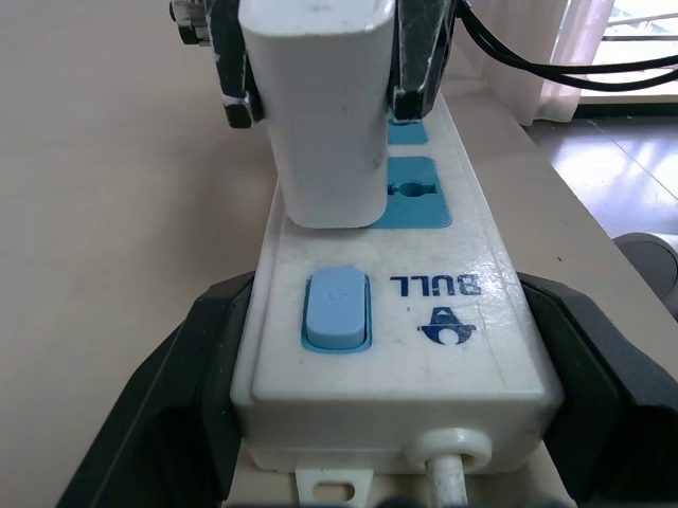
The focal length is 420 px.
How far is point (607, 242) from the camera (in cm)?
14.1
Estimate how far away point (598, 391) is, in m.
0.064
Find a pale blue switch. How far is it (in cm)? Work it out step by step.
Location: (335, 304)
Edges: (306, 308), (366, 308)
Size in pixels = 366 − 306 = 60 px
Real size ≈ 1.1 cm
Depth = focal length × real size / size in pixels = 420 × 1.1 / 60 = 7.7 cm
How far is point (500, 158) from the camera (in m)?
0.179
